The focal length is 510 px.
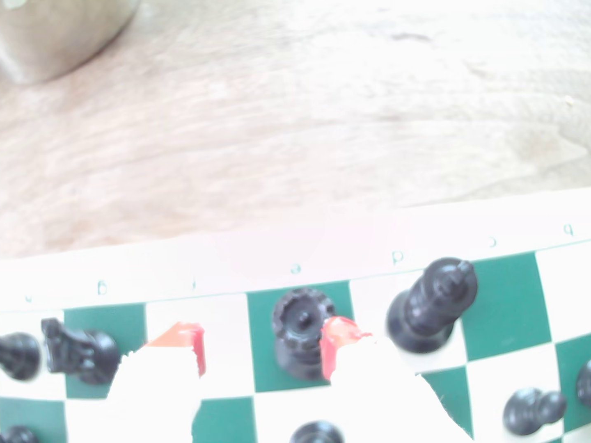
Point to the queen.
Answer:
[302, 336]

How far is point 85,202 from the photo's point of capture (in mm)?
200

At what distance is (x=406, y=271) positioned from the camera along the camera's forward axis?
179 mm

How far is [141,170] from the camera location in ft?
0.668

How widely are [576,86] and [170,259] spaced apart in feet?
0.682

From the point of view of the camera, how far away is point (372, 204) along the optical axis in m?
0.190

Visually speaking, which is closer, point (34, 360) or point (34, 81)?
point (34, 360)

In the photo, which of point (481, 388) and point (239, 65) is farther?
point (239, 65)

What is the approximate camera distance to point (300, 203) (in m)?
0.193

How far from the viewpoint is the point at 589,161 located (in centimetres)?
19.1

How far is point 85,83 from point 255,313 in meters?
0.145

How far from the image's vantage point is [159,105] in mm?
216

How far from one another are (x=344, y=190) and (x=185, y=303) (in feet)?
0.240

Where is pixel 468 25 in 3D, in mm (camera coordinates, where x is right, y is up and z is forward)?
(88, 100, 224)

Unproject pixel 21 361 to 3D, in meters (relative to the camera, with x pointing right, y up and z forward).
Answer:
(-0.105, -0.054, 0.163)

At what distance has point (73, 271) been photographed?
0.616 feet

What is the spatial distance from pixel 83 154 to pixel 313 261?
11.4cm
